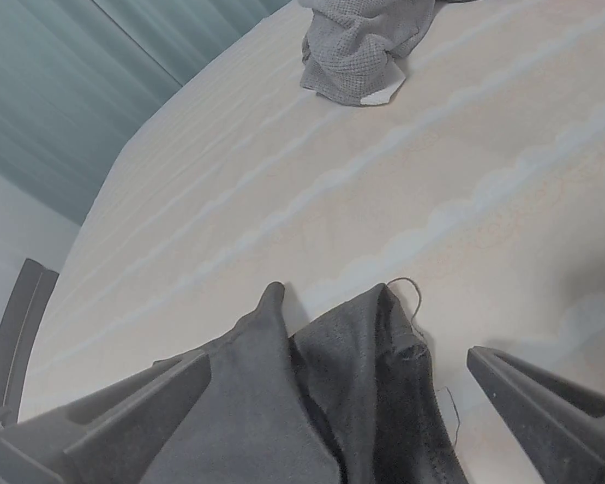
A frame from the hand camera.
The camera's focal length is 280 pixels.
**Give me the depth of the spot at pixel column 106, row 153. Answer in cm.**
about 156.7 cm

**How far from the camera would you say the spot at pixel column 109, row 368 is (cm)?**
about 28.4 cm

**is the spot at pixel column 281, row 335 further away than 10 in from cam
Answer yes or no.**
no

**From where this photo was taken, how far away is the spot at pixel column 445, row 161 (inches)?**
about 5.9 in

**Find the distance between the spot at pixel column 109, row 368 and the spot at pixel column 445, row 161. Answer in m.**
about 0.390 m

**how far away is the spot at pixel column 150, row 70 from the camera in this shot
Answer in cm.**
about 120.6 cm

